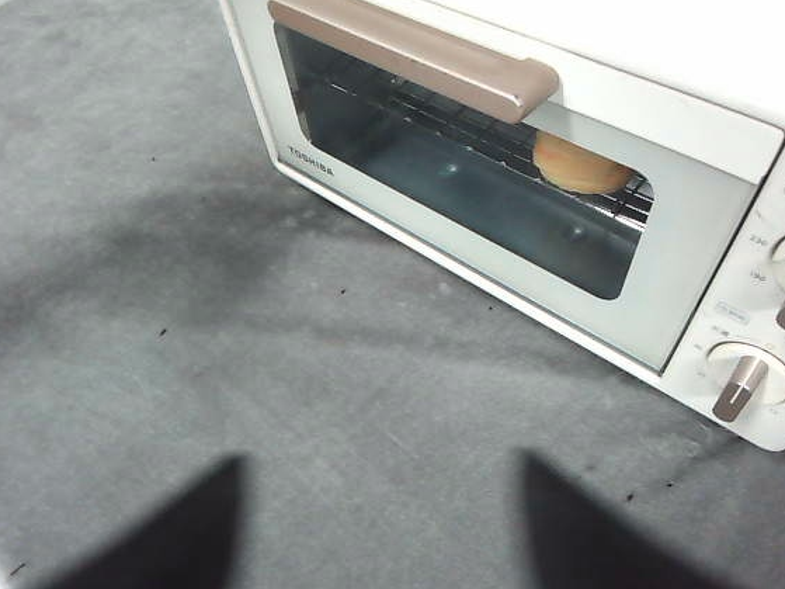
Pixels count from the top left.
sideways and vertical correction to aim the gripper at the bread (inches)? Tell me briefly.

Just 3.6 in right and 1.1 in up.

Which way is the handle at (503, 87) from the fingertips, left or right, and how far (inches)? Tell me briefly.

Probably 1.8 in right.

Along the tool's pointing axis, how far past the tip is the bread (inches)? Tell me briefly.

The bread: 8.5 in.

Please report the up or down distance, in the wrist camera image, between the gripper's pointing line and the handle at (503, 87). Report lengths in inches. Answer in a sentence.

Go 2.6 in up.

